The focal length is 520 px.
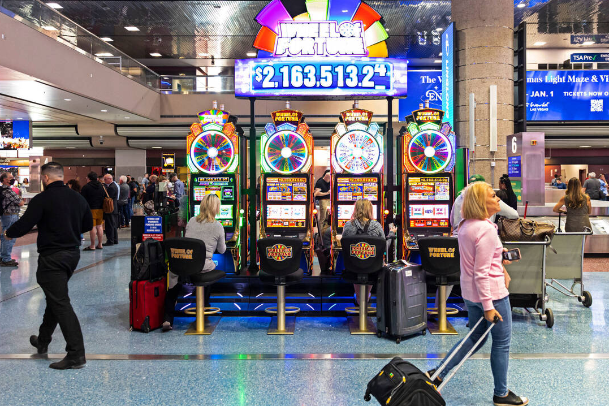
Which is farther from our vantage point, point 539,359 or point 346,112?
point 346,112

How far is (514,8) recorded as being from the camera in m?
13.1

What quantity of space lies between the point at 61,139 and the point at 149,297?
17.1 metres

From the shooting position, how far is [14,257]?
950 cm

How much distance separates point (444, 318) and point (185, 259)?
2.50 metres

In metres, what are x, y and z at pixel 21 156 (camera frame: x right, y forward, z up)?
(-8.88, 16.59, 1.46)

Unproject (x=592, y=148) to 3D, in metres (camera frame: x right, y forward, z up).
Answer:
(11.72, 20.89, 2.22)

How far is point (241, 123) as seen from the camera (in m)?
17.5

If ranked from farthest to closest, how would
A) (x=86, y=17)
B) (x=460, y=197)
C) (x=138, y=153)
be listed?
1. (x=138, y=153)
2. (x=86, y=17)
3. (x=460, y=197)

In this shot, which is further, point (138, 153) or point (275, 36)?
point (138, 153)

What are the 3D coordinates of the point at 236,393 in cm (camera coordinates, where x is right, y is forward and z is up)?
(-45, 348, -127)

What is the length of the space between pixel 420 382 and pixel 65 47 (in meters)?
10.7

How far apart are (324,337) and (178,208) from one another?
100 inches

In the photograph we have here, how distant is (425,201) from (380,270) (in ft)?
5.28

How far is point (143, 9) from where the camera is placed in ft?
44.0

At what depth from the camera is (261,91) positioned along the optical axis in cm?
599

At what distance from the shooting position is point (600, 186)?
14630 millimetres

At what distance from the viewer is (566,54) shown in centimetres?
1755

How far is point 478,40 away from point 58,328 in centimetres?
693

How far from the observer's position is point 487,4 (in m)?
7.97

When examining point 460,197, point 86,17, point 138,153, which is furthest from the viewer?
point 138,153

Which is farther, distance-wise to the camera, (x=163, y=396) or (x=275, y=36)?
(x=275, y=36)

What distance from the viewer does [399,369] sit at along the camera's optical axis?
2988 millimetres
